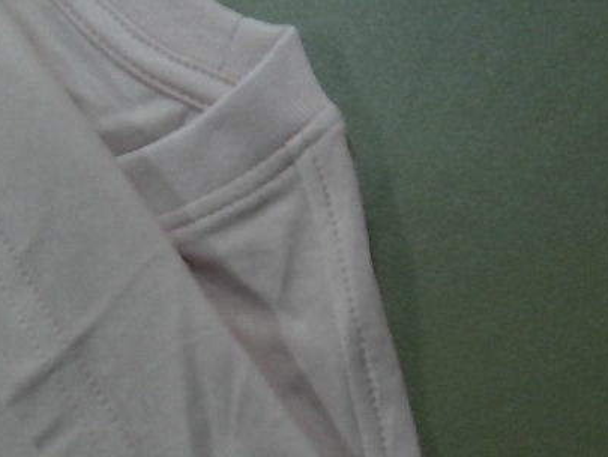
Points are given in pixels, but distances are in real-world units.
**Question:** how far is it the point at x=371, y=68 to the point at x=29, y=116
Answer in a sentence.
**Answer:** Measured in 3D, the distance from the point at x=371, y=68 to the point at x=29, y=116 is 77 millimeters.

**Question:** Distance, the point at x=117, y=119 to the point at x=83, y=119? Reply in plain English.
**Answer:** Straight-line distance, the point at x=117, y=119 to the point at x=83, y=119: 8 millimeters.

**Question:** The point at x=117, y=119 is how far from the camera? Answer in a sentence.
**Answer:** The distance between the camera and the point at x=117, y=119 comes out to 158 millimeters.

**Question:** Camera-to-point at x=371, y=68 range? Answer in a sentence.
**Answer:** The point at x=371, y=68 is at a depth of 153 millimeters.

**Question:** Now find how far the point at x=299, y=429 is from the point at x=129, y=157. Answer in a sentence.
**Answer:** A straight line from the point at x=129, y=157 to the point at x=299, y=429 would be 70 millimeters long.

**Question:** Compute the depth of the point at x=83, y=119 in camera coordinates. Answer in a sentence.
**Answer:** Along the camera's viewing axis, the point at x=83, y=119 is 155 millimeters out.

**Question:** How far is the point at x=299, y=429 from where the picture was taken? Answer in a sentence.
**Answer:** The point at x=299, y=429 has a depth from the camera of 144 millimeters.

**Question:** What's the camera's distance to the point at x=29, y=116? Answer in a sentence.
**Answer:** The estimated depth of the point at x=29, y=116 from the camera is 157 millimeters.

